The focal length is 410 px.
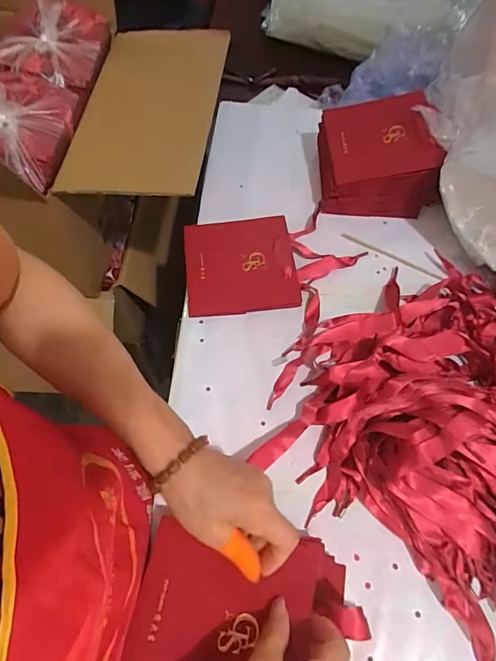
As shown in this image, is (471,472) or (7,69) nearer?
(471,472)

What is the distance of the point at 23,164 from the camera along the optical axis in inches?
20.20

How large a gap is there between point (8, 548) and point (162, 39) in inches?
31.63

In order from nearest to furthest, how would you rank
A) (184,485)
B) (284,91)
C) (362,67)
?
(184,485), (362,67), (284,91)

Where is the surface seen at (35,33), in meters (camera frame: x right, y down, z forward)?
(-0.321, -0.448, 0.626)

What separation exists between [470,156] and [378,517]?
41.5 cm

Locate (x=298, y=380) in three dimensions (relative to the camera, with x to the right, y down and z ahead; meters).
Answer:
(0.057, 0.057, 0.472)

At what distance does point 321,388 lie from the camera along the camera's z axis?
1.484ft

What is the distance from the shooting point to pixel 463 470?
38.9 cm

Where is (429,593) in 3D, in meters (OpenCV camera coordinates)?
(0.168, 0.244, 0.384)

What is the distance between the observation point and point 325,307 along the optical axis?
522mm

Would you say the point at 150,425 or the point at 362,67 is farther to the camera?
the point at 362,67

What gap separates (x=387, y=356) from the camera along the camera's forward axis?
452 mm

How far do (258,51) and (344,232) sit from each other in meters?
0.69

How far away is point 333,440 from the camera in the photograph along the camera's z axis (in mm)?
425

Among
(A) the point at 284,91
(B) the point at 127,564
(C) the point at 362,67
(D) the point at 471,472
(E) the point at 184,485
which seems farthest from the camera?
(A) the point at 284,91

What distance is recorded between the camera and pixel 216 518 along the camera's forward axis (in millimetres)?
288

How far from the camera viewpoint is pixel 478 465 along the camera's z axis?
38.3cm

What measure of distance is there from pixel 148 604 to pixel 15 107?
1.930 feet

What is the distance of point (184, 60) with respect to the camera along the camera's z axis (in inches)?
29.76

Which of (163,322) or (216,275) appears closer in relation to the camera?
(216,275)

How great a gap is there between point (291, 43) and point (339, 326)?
0.78m

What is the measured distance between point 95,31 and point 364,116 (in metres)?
0.45
